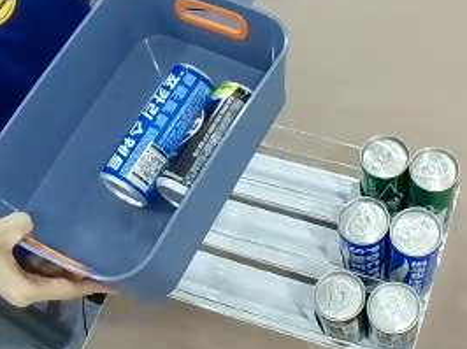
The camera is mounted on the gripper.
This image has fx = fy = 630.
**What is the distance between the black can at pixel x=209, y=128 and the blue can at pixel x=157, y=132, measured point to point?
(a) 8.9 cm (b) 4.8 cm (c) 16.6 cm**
(b) 4.8 cm

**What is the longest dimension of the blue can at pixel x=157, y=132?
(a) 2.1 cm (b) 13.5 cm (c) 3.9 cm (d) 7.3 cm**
(b) 13.5 cm

